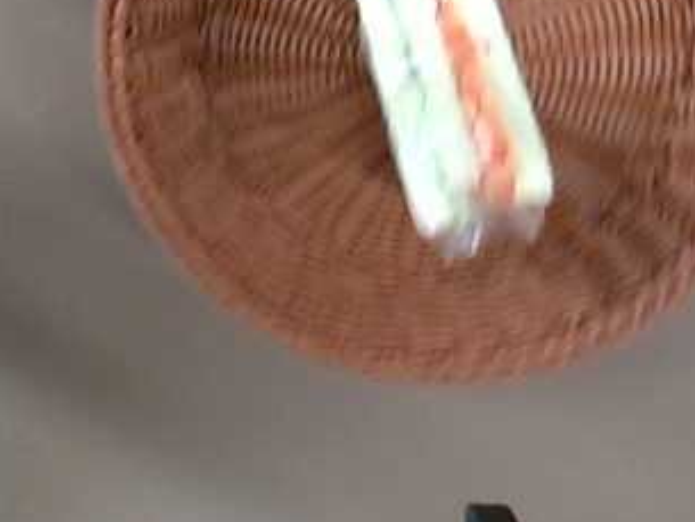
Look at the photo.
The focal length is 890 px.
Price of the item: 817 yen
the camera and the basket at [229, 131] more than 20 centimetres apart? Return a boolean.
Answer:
True
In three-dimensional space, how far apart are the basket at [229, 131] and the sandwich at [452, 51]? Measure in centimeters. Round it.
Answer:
14
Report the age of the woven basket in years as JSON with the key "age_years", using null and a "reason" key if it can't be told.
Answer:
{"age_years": null, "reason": "The photo can't show how old the basket is."}
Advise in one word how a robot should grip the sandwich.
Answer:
Gently
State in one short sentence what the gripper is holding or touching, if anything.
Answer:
The gripper doesn't appear to be holding or touching anything.
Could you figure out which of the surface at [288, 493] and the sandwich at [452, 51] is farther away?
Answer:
surface at [288, 493]
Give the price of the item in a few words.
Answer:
817 yen
